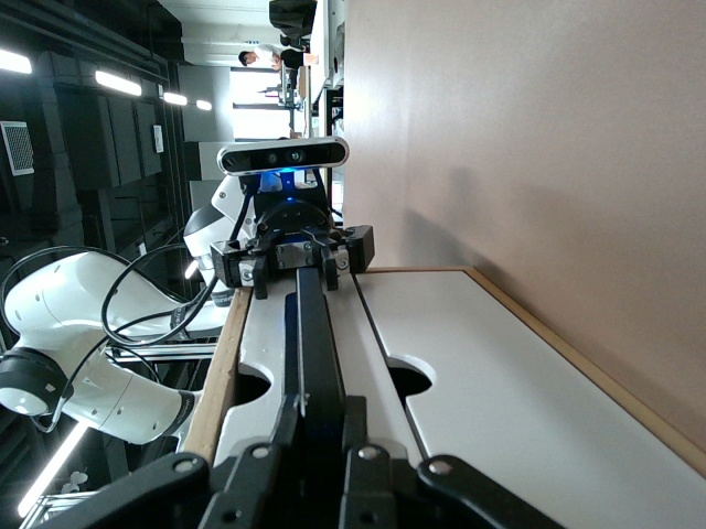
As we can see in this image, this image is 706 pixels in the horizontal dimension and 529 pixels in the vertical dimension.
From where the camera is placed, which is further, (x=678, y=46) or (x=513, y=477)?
(x=678, y=46)

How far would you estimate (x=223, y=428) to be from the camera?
0.17m

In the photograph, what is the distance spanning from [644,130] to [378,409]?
0.610 feet

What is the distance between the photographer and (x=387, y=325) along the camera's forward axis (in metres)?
0.25

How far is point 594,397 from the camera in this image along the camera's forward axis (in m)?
0.20

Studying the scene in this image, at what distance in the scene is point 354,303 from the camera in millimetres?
276

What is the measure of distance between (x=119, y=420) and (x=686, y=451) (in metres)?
0.65

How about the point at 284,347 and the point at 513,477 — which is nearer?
the point at 513,477

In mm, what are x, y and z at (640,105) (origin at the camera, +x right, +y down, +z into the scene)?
(141, -80, 210)

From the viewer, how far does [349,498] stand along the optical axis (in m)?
0.09

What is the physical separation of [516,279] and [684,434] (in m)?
0.16

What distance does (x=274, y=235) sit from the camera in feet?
1.07

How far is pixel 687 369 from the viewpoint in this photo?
0.19m

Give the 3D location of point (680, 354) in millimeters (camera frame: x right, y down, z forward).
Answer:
(149, 41, 195)

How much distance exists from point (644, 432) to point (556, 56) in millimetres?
227

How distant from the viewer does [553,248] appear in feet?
0.94

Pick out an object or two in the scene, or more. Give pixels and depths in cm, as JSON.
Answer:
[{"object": "bar", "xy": [313, 331], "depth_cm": 18.2}]

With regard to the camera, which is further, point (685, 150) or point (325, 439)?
point (685, 150)
